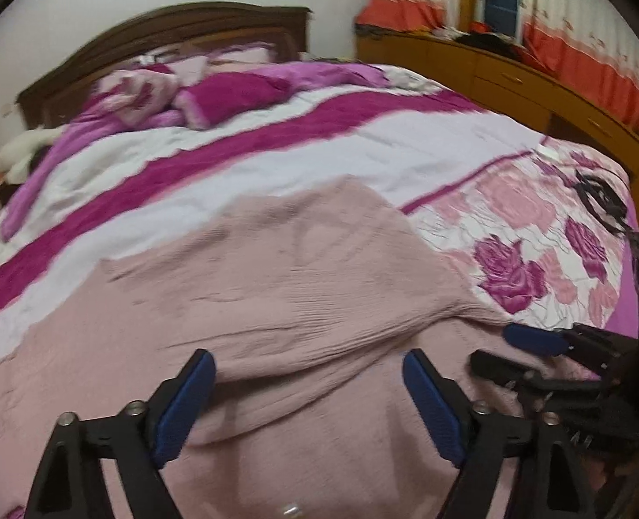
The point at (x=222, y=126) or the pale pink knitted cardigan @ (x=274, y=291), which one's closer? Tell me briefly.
The pale pink knitted cardigan @ (x=274, y=291) is closer.

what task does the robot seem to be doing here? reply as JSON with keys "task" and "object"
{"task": "handling or folding a garment on a bed", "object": "pale pink knit garment"}

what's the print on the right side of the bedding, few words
pink and purple roses on white

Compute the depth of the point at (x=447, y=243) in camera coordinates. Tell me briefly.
Roughly 0.252 m from the viewpoint.

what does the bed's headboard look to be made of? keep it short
dark brown wood

